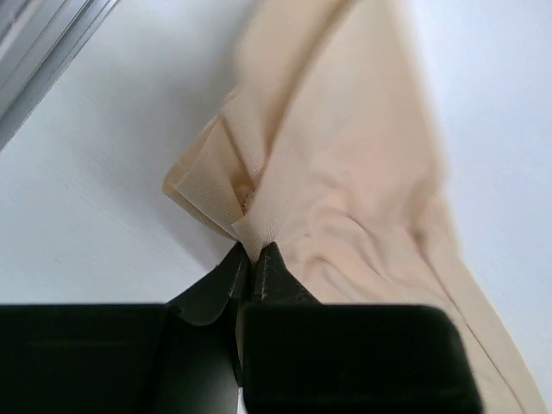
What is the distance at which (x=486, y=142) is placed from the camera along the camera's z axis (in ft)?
0.881

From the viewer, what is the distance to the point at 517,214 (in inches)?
11.88

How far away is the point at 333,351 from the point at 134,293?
29.8cm

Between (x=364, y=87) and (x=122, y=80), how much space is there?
0.164 m

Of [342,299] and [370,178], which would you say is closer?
[370,178]

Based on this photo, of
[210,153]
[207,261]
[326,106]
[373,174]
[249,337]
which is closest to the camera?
[249,337]

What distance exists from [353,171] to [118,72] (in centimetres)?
17.8

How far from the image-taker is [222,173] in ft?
0.690

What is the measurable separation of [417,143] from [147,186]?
21.0 cm

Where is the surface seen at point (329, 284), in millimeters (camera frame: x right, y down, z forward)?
(52, 64, 294)

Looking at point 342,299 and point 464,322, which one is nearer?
point 342,299

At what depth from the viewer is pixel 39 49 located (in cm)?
21.7

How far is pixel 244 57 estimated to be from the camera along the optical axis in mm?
221

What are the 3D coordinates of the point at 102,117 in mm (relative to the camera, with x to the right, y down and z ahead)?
(-115, -64, 232)

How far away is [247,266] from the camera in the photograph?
0.367ft

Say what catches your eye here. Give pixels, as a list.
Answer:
- ribbed band (250, 220)

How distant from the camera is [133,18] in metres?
0.209

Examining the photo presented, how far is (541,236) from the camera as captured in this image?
0.315 metres
